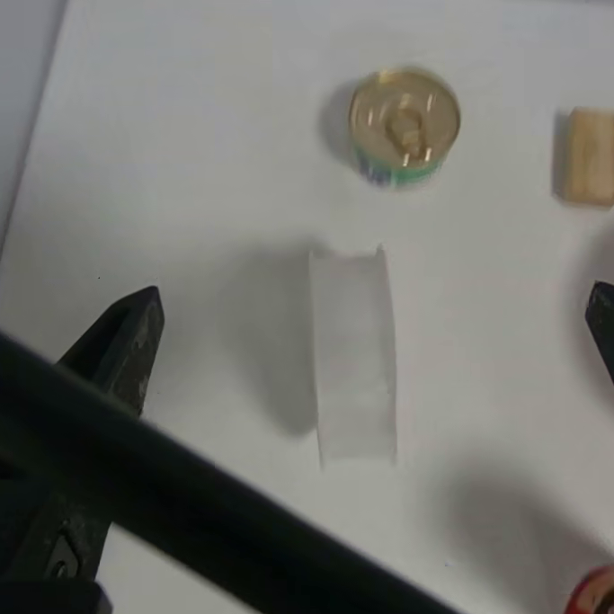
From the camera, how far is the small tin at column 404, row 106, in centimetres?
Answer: 34.4 centimetres
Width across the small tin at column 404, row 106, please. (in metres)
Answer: 0.065 metres
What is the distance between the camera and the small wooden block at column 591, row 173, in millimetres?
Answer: 354 millimetres
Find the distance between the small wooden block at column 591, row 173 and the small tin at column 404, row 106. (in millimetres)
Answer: 123 millimetres
